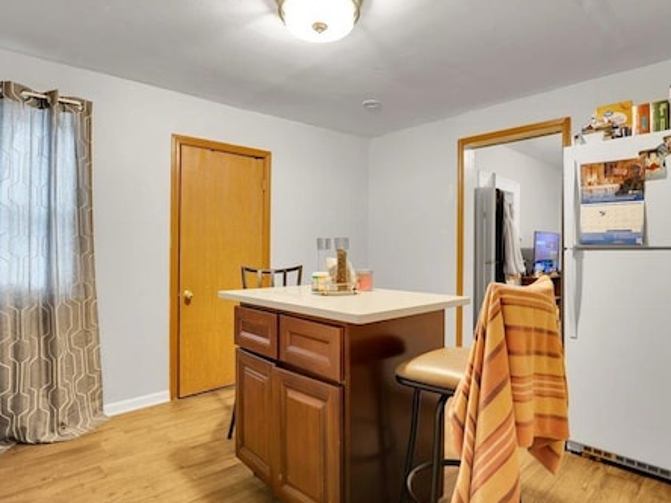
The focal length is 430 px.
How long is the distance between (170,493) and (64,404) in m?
1.15

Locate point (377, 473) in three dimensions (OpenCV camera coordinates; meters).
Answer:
(0.17, 0.87, 1.69)

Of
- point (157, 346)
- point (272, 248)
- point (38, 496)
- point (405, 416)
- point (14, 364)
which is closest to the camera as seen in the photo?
point (405, 416)

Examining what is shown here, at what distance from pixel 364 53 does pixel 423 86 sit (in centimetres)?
72

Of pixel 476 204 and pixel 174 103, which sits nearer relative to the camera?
pixel 174 103

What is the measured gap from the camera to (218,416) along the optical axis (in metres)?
3.11

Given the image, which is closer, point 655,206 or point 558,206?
point 655,206

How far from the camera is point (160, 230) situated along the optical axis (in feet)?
11.0

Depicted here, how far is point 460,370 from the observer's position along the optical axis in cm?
143

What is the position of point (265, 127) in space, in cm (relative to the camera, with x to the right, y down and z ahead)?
(-64, -114, 395)

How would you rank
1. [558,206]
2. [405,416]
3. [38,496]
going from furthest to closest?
[558,206] → [38,496] → [405,416]

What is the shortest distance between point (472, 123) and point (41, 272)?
3.47m

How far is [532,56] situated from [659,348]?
183 centimetres

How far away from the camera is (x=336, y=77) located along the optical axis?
3049 mm

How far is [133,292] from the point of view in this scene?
3231 mm

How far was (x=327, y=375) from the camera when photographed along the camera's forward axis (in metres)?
1.62

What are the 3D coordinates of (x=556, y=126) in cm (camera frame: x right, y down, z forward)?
(168, -95, 318)

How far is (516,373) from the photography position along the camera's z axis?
46.4 inches

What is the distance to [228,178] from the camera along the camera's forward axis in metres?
3.71

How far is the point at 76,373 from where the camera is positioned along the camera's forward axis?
2882mm

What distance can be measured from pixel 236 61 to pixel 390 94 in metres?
1.21

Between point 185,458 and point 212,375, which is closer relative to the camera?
point 185,458

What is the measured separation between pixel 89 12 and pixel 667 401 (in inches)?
140
